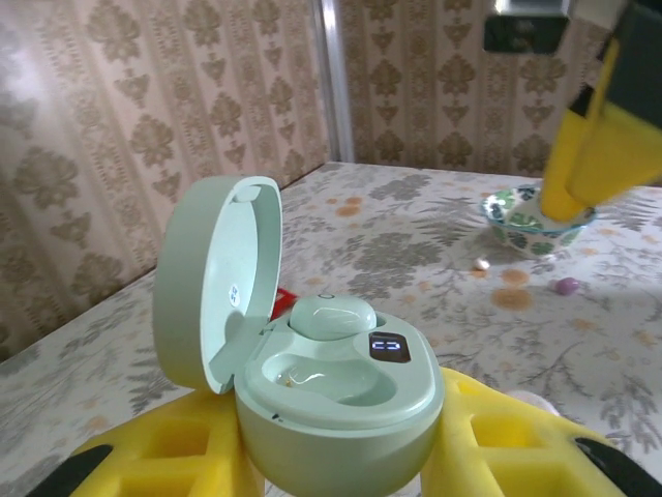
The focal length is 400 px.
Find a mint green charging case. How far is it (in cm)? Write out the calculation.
Location: (348, 432)
Edges: (168, 225), (413, 476)
Apparent size = √((413 − 168)² + (476 − 225)²) = 351 px
True size ≈ 5.6 cm
Distance from the camera = focal length × true size / apparent size = 400 × 5.6 / 351 = 6.4 cm
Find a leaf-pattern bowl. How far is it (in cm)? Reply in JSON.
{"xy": [511, 211], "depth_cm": 51.7}
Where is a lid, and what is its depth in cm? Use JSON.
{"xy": [191, 299], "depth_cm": 5.7}
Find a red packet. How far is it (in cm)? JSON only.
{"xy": [286, 299], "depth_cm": 44.3}
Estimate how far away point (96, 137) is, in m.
0.490
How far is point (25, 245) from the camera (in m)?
0.444
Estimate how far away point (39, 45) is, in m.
0.426
